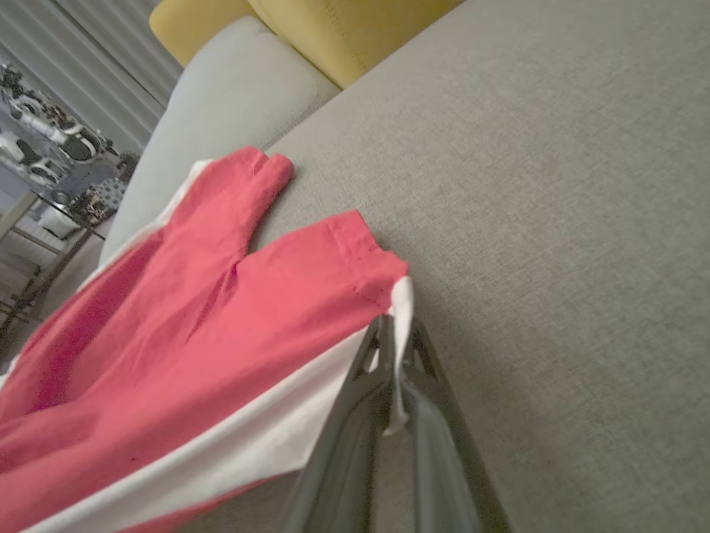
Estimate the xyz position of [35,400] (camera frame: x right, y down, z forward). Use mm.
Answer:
(-211, 89, 249)

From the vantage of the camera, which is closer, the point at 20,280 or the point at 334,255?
the point at 334,255

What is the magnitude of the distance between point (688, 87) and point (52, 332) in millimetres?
410

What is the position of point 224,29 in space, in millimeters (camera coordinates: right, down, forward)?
(-751, -1371, 2285)

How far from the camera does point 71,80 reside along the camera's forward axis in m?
3.149

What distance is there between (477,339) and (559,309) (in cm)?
3.3

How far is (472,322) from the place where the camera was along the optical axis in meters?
0.145

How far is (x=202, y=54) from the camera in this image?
6.769 ft

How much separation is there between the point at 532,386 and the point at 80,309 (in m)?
0.314

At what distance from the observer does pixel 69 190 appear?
9.074 feet

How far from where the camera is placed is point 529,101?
20.1 cm

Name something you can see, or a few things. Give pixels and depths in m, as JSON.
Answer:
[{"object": "yellow pillow", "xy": [333, 29], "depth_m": 0.515}]

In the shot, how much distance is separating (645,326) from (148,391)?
0.769 ft

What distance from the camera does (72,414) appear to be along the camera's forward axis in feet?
0.726

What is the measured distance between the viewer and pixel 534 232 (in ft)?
0.497

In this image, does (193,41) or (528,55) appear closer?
(528,55)

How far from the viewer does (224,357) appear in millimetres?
184

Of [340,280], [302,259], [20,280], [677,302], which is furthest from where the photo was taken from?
[20,280]
